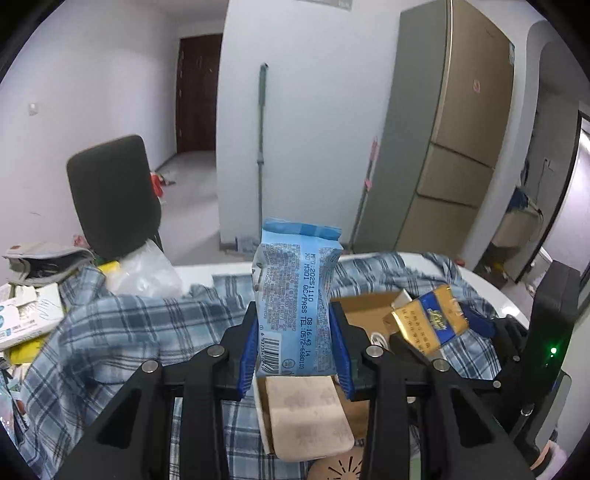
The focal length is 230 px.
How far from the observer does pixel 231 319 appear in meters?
0.284

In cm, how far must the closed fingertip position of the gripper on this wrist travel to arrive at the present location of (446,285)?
16.9

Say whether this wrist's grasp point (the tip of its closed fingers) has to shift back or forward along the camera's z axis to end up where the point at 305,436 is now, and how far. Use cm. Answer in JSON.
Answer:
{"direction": "forward", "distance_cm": 2.1}

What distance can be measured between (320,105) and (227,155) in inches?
22.97

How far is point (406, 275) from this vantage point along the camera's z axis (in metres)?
0.389

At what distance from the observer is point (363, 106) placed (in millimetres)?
1056

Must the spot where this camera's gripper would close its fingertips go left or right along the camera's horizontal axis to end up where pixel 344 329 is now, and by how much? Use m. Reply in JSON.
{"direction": "right", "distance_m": 0.022}

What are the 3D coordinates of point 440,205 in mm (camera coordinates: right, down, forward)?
(714, -213, 935)

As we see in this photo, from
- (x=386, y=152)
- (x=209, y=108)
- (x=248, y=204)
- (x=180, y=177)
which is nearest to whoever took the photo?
(x=386, y=152)

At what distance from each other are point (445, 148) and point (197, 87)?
12.089ft

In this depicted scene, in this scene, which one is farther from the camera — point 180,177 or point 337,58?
point 180,177

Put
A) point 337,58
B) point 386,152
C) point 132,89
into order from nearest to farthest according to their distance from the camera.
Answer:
point 337,58
point 386,152
point 132,89

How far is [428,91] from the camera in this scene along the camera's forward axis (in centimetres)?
68.9

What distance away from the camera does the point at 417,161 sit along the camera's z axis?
0.872 metres

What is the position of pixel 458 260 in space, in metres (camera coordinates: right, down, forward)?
(1.197, 0.079, 1.338)

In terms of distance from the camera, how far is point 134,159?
2.140 ft

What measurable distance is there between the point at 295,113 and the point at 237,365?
125.0cm

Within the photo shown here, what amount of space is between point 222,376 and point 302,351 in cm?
4.5

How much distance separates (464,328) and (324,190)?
126.8 cm

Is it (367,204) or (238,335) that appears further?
(367,204)

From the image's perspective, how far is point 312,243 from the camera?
0.113m

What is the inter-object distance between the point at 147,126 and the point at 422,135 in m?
3.013

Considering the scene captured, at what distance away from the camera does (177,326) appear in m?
0.237

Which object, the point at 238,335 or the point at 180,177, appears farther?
the point at 180,177

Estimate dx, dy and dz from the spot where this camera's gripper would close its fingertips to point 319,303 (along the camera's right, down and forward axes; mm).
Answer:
(12, -9, -24)

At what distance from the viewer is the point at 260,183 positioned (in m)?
1.267

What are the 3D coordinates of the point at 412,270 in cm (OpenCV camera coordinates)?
(24.5, 4.4, 42.7)
